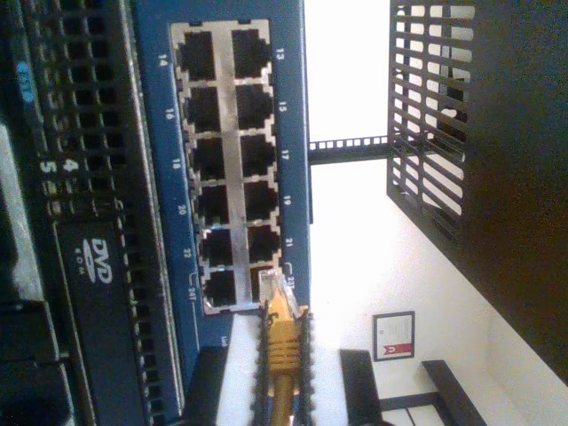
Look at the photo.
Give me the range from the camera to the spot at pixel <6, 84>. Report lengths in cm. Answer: 12.9 centimetres
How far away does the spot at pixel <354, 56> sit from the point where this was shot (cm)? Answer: 188.8 centimetres
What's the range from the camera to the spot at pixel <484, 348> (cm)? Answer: 299.1 centimetres
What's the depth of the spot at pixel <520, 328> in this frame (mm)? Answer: 347 millimetres
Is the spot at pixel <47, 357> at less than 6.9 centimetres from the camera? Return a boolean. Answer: false
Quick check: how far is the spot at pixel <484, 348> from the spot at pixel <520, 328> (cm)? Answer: 288.0 centimetres
